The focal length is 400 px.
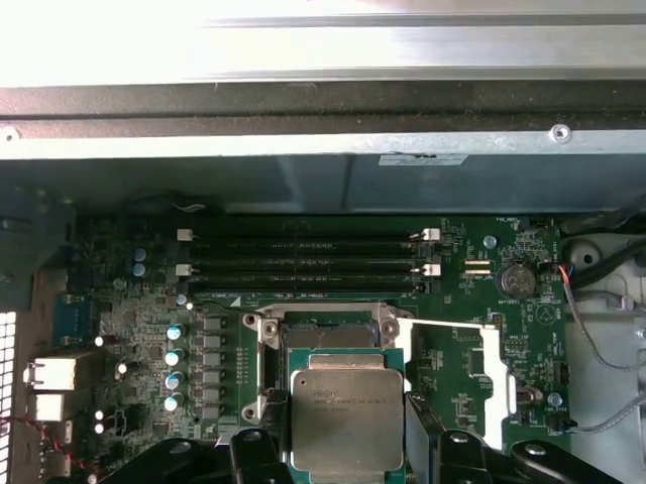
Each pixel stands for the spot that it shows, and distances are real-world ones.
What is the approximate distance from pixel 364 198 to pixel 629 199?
12.3cm

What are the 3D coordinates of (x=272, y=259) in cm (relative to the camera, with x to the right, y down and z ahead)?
(-3.1, 0.8, 24.4)

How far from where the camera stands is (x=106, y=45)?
0.919ft

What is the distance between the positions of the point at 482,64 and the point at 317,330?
21.4 cm

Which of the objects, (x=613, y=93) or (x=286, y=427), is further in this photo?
(x=286, y=427)

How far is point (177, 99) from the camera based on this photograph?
9.8 centimetres

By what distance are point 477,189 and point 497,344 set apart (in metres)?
0.075

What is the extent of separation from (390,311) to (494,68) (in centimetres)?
18.5

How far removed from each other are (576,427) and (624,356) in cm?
5.4

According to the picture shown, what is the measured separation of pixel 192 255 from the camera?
23.4 cm

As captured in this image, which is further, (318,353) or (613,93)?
(318,353)

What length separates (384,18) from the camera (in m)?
0.279

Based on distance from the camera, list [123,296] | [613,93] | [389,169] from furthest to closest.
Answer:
[123,296]
[389,169]
[613,93]

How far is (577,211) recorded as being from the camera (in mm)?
231

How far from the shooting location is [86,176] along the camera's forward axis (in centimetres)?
16.0

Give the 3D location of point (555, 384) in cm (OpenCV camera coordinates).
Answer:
(13.9, 8.3, 23.7)

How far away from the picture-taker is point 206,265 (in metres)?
0.241

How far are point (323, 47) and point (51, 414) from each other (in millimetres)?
281

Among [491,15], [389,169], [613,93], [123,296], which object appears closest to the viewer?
[613,93]

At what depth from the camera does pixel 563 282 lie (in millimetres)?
242

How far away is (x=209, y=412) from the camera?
232mm

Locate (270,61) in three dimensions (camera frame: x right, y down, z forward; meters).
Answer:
(-0.037, -0.130, 0.279)

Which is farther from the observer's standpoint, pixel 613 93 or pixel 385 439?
pixel 385 439
